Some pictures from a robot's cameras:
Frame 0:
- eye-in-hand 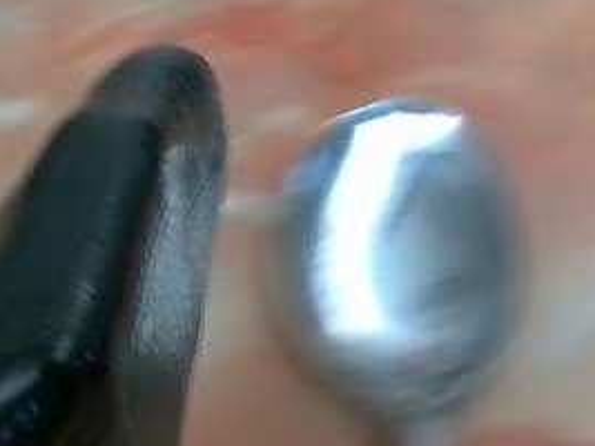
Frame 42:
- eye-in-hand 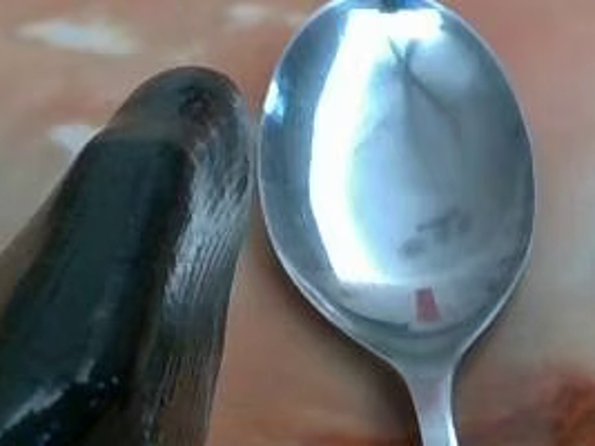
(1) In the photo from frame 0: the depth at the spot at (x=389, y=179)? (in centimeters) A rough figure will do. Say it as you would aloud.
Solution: Seventeen centimetres.
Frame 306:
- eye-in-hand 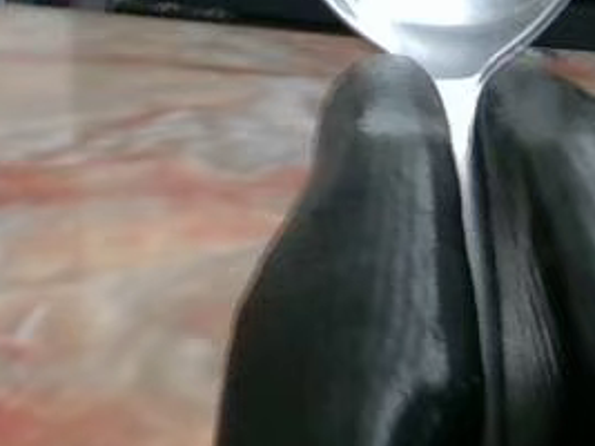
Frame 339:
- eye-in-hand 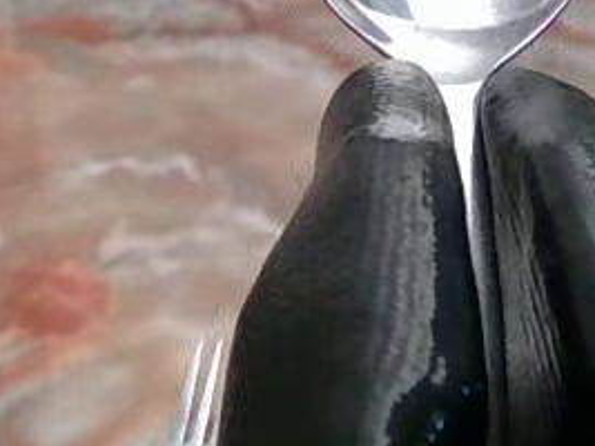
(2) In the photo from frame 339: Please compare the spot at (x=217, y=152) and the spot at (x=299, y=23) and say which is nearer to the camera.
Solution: The spot at (x=217, y=152).
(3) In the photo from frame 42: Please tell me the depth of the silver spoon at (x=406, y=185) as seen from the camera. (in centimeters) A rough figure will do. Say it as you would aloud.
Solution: Thirteen centimetres.
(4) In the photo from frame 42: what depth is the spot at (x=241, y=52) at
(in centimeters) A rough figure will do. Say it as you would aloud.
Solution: Sixteen centimetres.
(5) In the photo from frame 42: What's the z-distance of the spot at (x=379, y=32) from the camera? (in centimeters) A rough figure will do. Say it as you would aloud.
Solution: Fourteen centimetres.
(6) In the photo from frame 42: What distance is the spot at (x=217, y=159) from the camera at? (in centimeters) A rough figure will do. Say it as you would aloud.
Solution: Eight centimetres.
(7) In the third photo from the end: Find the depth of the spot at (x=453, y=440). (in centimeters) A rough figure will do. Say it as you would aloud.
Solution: Twelve centimetres.
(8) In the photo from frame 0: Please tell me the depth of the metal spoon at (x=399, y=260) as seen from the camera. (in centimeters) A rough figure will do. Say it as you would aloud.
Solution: Fifteen centimetres.
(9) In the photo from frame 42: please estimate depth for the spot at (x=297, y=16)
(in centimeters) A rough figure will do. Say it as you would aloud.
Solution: Seventeen centimetres.
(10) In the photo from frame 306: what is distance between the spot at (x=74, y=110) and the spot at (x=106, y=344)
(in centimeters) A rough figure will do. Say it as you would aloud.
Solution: Twenty-nine centimetres.
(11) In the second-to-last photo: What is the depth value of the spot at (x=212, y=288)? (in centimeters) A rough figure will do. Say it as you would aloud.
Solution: Forty-four centimetres.
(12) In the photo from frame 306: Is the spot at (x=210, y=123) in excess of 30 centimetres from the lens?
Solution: Yes.
